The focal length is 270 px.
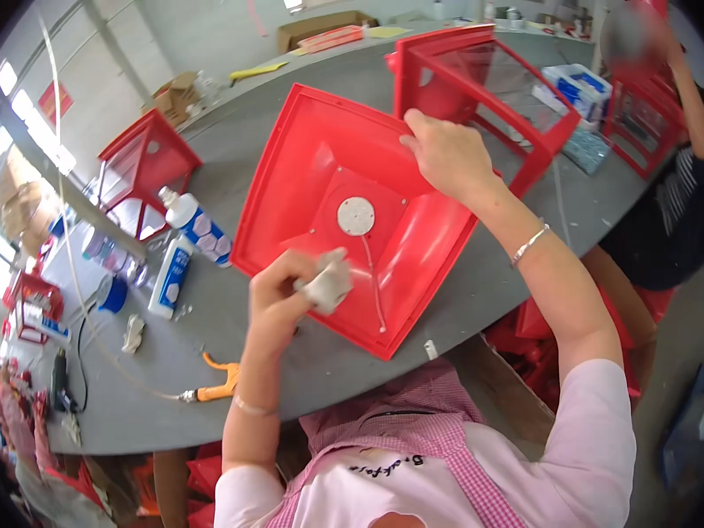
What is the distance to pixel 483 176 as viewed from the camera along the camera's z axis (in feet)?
0.775

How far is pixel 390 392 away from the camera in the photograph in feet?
1.810

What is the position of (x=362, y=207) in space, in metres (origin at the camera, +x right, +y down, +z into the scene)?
(0.015, -0.082, 0.389)

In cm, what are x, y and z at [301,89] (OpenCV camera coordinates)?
(-7.0, -24.1, 31.0)

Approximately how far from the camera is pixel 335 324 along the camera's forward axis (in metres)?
0.379

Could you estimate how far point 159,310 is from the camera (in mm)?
467

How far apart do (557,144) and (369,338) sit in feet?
1.324

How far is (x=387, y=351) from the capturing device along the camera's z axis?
37.0 centimetres

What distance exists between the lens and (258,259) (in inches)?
17.15

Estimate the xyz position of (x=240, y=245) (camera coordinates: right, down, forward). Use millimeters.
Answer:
(-177, -29, 402)

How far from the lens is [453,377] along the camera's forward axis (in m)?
0.489

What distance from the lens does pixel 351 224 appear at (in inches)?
15.71

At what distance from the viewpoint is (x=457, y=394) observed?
45.6 centimetres

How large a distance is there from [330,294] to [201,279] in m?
0.399

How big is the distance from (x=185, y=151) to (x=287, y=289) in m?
0.742
